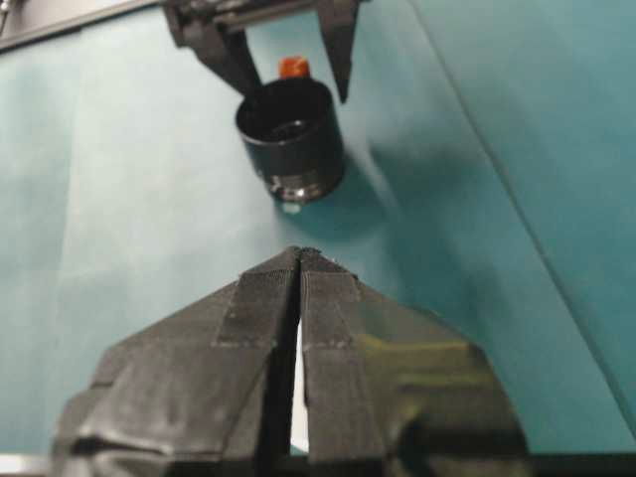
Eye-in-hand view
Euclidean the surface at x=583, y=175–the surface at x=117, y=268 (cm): 35
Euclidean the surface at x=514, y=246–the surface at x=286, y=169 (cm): 16
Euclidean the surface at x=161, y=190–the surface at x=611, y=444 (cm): 38
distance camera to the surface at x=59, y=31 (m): 0.75
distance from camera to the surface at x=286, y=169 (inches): 17
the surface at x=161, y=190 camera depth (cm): 52
